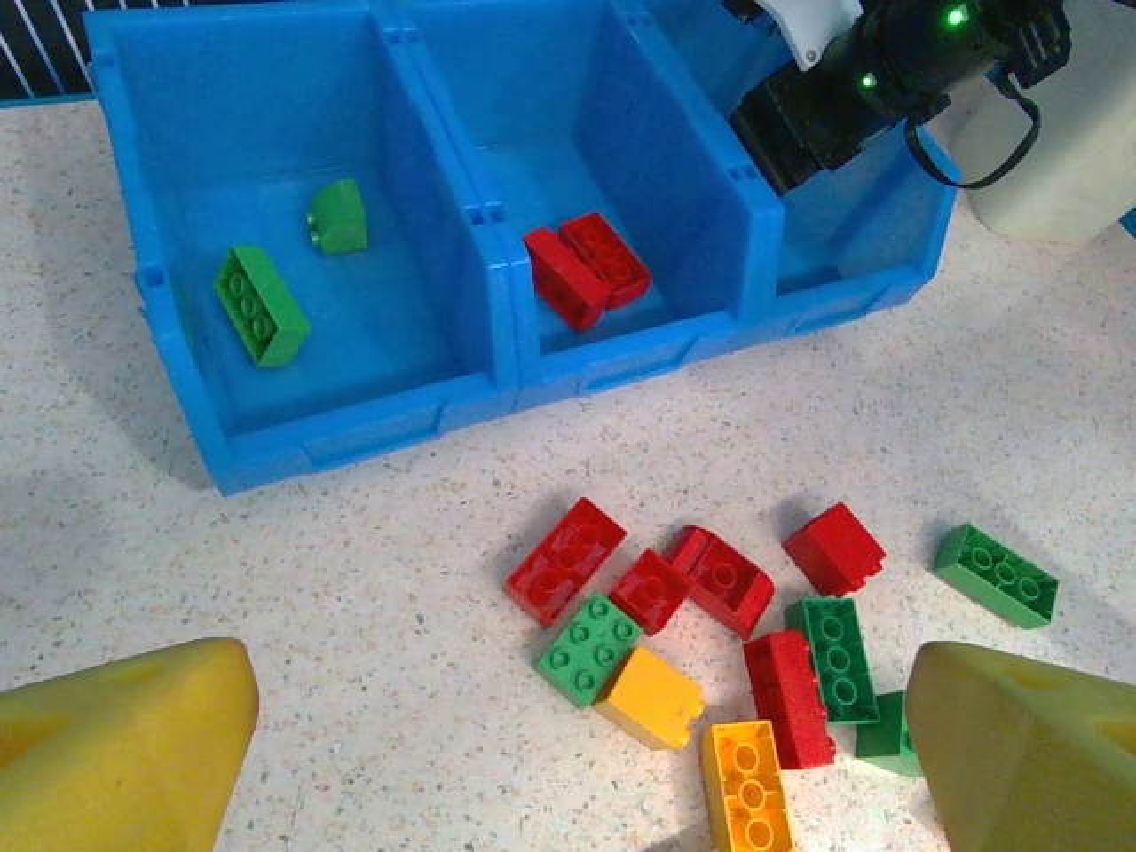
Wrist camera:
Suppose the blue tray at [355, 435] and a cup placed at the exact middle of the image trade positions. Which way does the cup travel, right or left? left
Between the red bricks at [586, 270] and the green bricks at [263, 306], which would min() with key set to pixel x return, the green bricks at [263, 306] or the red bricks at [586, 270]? the green bricks
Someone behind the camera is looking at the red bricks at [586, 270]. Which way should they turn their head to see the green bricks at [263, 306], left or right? left
